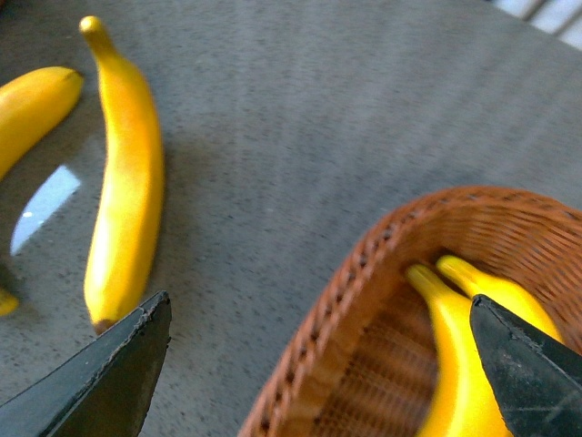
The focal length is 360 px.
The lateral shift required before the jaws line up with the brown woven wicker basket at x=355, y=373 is 3 cm to the right.
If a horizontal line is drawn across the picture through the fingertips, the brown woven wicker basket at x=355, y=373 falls below it.
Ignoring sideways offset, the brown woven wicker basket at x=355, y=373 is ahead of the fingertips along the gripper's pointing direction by 8 cm.
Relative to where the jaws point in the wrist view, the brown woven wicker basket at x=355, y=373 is 14 cm down.
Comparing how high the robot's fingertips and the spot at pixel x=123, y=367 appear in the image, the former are higher.
